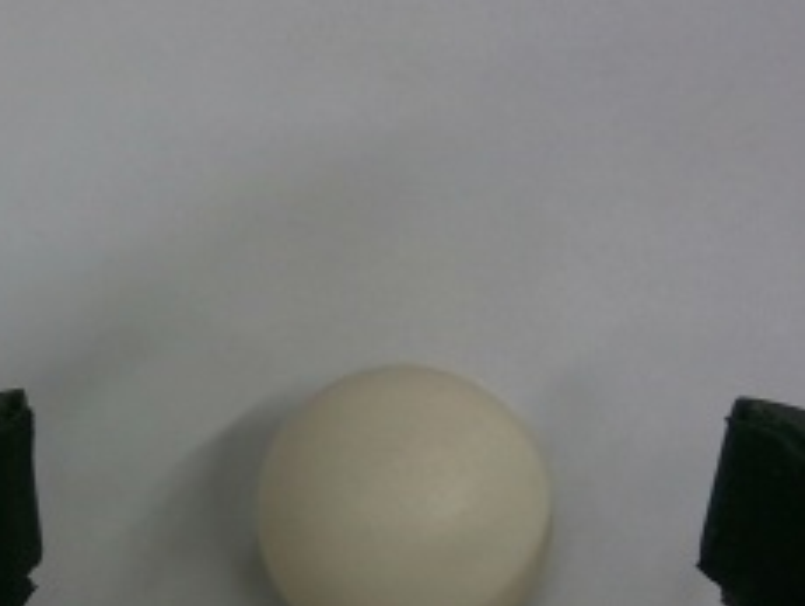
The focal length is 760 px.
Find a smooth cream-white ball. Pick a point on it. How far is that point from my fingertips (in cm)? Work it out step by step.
Where the fingertips would meet: pixel (365, 454), depth: about 11.4 cm
Smooth cream-white ball: pixel (407, 502), depth: about 9.0 cm
Forward = object depth - fingertip depth = 9.0 - 11.4 = -2.4 cm
Right of the fingertips: about 0.3 cm
Down from the fingertips: about 0.4 cm
Distance = sqrt(forward^2 + right^2 + down^2) = sqrt((-2.4)^2 + 0.3^2 + 0.4^2) = 2.5 cm
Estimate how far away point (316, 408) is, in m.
0.099
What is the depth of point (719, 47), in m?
0.177
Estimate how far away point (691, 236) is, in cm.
15.5
